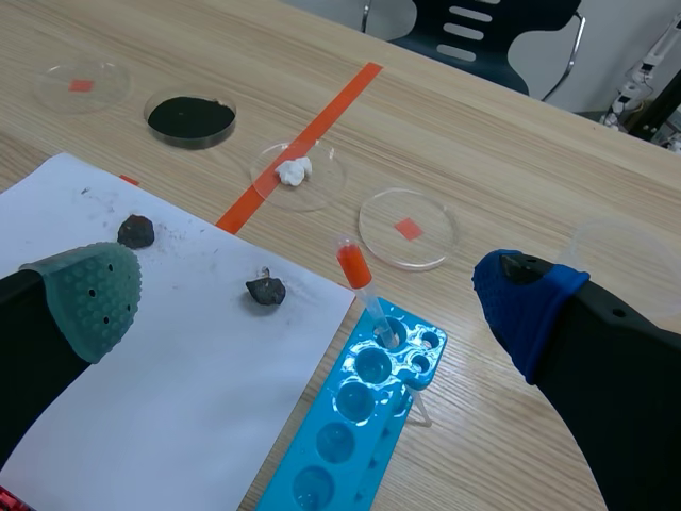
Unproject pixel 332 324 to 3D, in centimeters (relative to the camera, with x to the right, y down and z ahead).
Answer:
(-1.1, 5.2, 30.7)

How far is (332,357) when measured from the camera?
293mm

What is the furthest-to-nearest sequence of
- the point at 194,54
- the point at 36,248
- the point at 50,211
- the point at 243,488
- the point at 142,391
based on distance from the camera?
the point at 194,54 → the point at 50,211 → the point at 36,248 → the point at 142,391 → the point at 243,488

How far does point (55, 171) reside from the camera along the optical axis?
1.158 ft

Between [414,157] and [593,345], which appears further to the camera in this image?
[414,157]

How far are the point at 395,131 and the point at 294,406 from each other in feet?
0.99

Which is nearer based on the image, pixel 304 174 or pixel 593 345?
pixel 593 345

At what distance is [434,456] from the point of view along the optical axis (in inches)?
10.44

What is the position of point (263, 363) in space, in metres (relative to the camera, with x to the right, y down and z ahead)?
(-0.057, 0.075, 0.283)

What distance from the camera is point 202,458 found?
0.806 ft

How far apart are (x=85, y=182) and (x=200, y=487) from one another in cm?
26.5

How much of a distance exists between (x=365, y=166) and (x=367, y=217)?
0.07m

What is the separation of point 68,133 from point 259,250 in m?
0.22

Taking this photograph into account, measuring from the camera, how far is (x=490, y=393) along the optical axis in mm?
294

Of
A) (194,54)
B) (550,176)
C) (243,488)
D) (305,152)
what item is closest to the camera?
(243,488)

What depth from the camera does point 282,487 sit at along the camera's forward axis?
0.23 m

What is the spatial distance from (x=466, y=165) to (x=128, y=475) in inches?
15.15

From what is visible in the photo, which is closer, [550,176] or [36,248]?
[36,248]

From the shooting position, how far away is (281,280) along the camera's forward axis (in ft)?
1.06

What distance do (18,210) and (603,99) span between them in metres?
1.90

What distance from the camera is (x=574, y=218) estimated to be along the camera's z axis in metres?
0.41

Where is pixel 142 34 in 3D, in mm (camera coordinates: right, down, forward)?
(-244, -260, 489)

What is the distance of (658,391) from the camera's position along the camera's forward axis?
0.212ft
